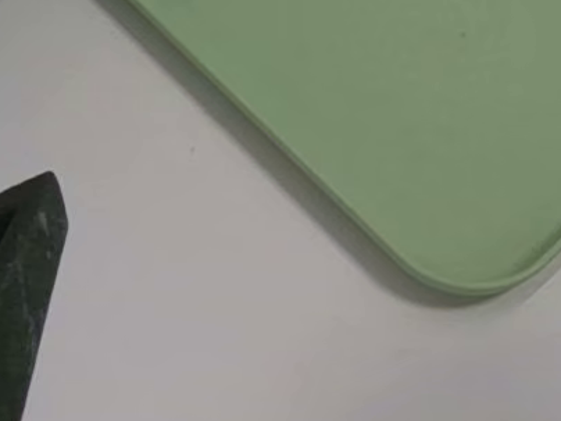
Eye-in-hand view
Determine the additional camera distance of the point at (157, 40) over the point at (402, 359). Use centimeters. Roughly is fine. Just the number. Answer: 6
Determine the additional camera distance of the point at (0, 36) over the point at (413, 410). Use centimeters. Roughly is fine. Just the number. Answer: 7
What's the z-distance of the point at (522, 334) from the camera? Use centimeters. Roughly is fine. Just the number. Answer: 30
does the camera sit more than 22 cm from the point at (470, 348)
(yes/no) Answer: yes
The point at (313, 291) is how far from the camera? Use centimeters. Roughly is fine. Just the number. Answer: 31
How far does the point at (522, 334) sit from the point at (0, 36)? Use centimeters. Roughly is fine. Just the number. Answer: 23
